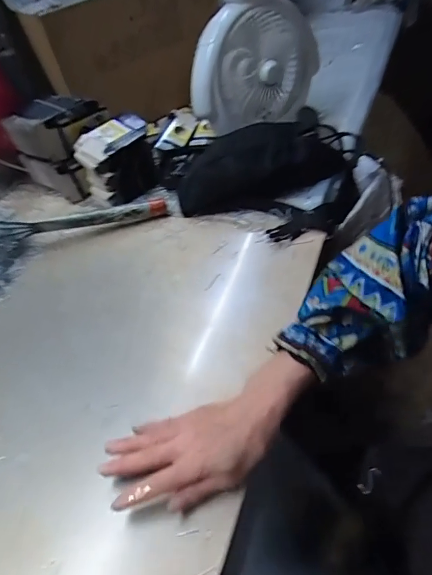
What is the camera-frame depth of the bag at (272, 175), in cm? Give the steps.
Opposite edges: (177, 189), (356, 189)
Physical span across the view ≈ 28.2 cm
Apparent span = 356 - 177 = 179 px
Focal length ≈ 400 px
Depth = focal length × physical span / apparent span = 400 × 28.2 / 179 = 63.0 cm
